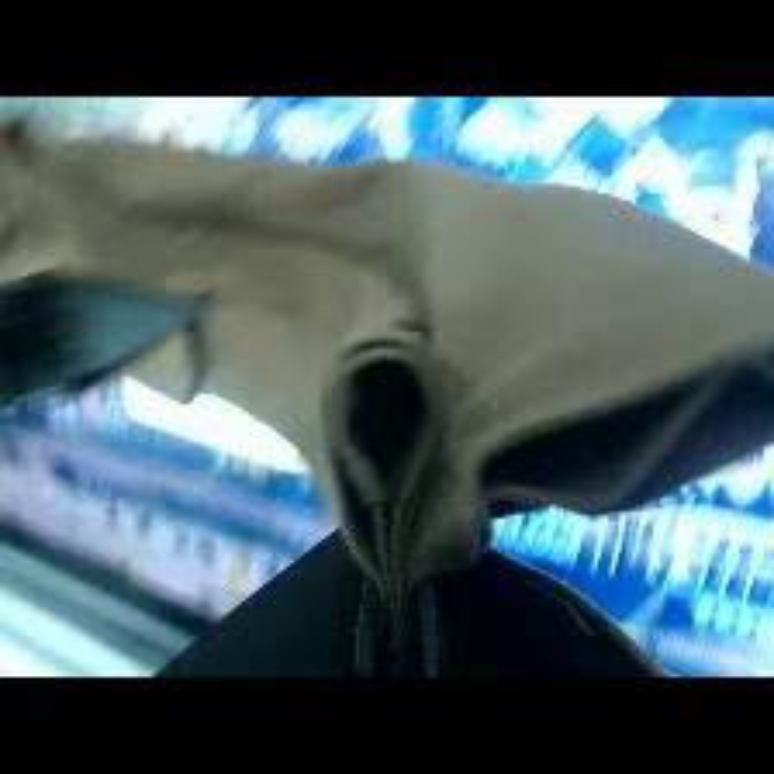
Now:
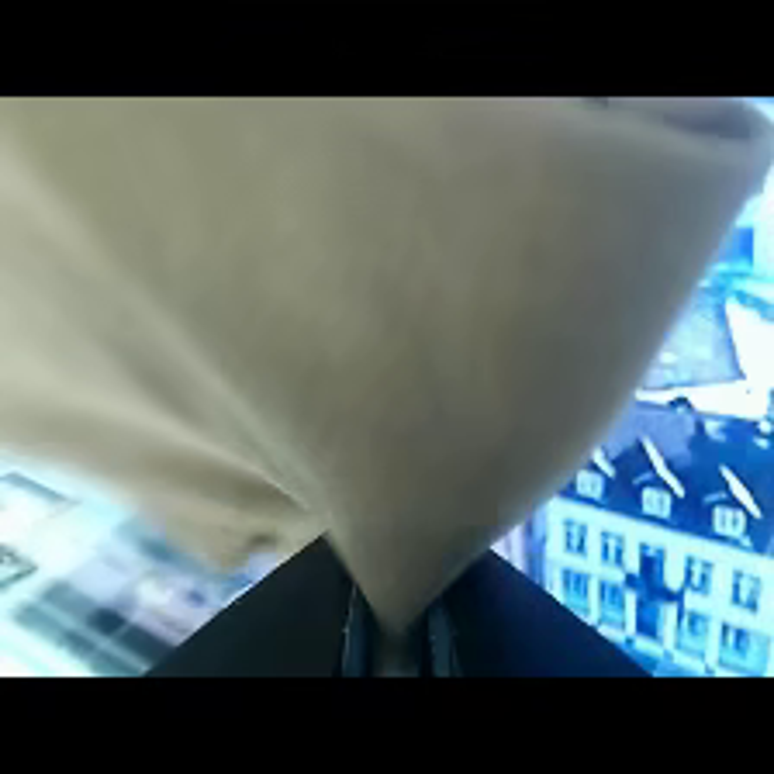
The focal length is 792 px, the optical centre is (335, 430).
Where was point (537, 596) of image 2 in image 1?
on the gripper
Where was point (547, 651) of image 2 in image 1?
on the gripper
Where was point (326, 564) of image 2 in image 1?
on the gripper
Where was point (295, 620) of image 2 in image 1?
on the gripper
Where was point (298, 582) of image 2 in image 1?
on the gripper
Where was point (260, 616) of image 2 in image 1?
on the gripper
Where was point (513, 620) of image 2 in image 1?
on the gripper
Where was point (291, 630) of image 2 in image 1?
on the gripper
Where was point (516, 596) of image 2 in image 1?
on the gripper
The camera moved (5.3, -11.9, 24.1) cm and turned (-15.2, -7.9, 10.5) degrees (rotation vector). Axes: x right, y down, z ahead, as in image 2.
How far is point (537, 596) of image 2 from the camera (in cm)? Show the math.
In image 1: it moves with the camera, so can't triangulate
Depth ≈ 12.9 cm
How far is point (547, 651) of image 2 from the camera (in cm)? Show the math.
In image 1: it moves with the camera, so can't triangulate
Depth ≈ 10.9 cm
